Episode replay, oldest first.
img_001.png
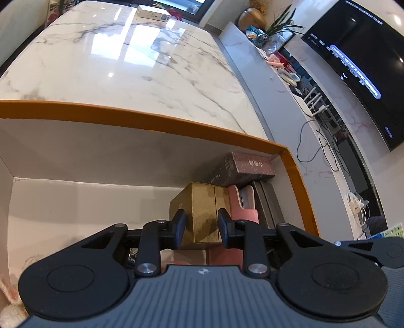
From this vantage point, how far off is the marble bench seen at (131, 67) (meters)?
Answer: It's about 0.314 metres away.
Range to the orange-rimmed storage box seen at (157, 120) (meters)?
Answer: Looks like 0.126 metres.
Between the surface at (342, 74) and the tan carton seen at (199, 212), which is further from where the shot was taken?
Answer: That's the surface at (342, 74).
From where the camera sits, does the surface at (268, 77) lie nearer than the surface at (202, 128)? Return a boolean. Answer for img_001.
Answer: false
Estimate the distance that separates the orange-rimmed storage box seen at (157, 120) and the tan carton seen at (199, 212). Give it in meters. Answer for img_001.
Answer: Close to 0.087 metres.
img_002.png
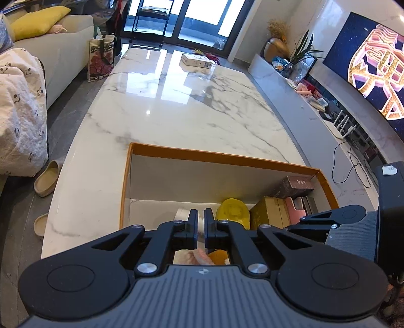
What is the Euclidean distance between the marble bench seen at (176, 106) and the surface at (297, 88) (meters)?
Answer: 1.542 metres or so.
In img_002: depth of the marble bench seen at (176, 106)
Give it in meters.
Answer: 0.468 metres, roughly.
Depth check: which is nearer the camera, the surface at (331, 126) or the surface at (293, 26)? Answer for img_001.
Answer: The surface at (331, 126) is nearer.
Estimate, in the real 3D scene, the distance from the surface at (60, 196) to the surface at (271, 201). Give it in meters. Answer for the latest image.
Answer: Roughly 0.326 metres in a straight line.
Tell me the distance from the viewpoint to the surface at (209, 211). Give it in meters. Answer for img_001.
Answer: It's roughly 0.172 metres from the lens.
